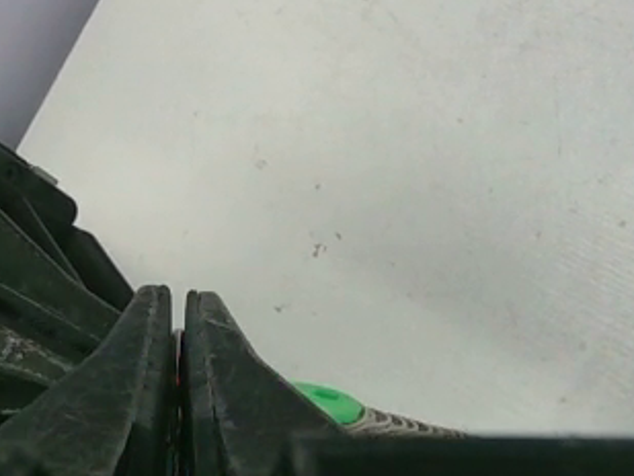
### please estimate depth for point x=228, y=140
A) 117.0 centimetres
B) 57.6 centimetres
B) 57.6 centimetres

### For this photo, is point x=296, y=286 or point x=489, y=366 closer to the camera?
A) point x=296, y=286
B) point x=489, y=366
B) point x=489, y=366

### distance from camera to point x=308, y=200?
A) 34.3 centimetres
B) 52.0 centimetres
B) 52.0 centimetres

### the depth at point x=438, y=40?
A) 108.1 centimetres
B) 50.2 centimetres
B) 50.2 centimetres

